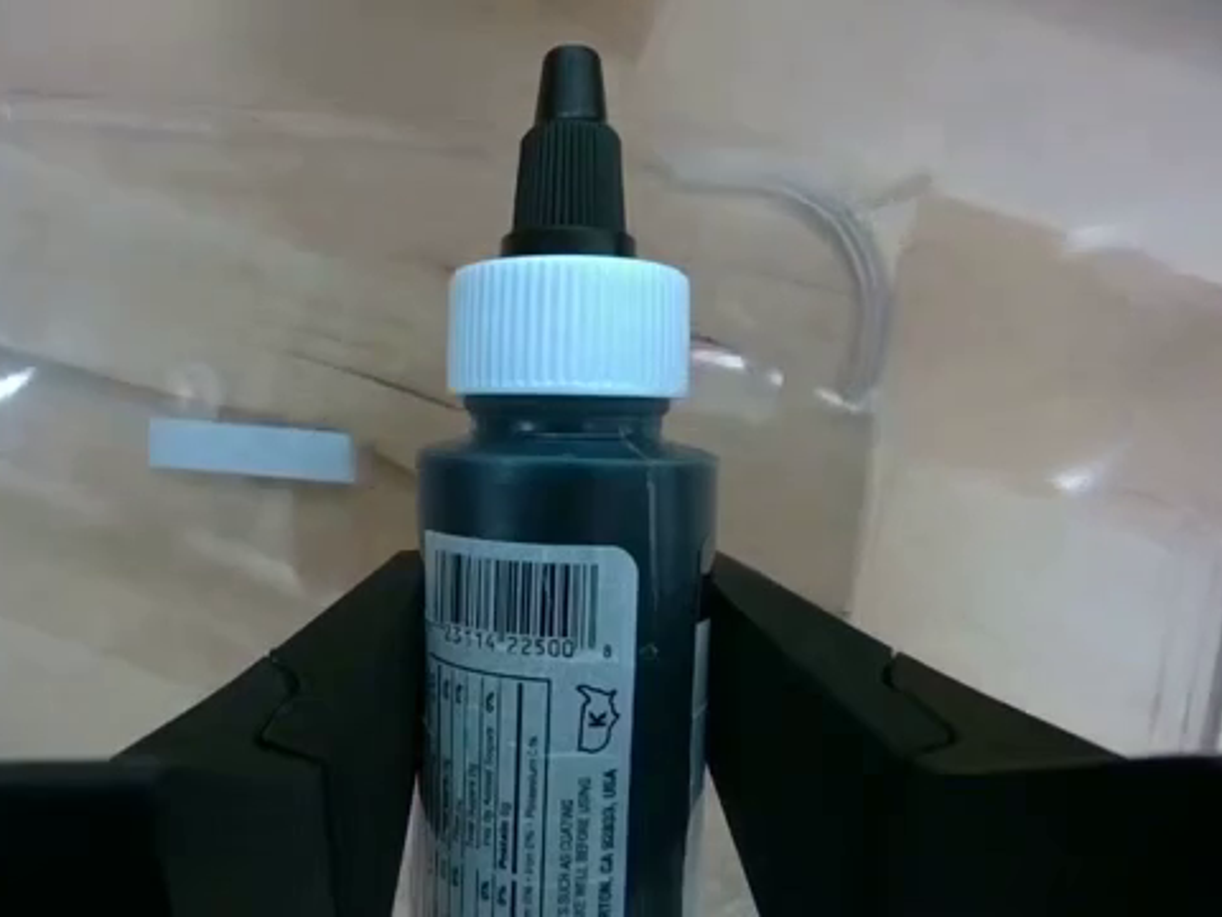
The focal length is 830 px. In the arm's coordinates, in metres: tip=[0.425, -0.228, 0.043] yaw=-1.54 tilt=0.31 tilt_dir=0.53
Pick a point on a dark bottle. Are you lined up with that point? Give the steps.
Dark bottle: at (568, 635)
Spot straight below the gripper: (571, 599)
Offset right in the picture ≈ 0.000 m
Offset up in the picture ≈ 0.002 m
Picture right, in the arm's axes = (cos(yaw), sin(yaw)) = (cos(-1.54), sin(-1.54)) = (0.031, -1.000)
Picture up, in the arm's axes = (-sin(yaw), cos(yaw)) = (1.000, 0.031)
Move = offset right × picture right + offset up × picture up = 0.000 × (0.031, -1.000) + 0.002 × (1.000, 0.031) = (0.002, 0.000) m
New position = tip + move = (0.425, -0.228) + (0.002, 0.000) = (0.427, -0.228) m
Distance to move = √(0.002² + 0.000²) = 0.002 m
Lined up (within 0.02 m)? 0.002 < 0.02, so yes
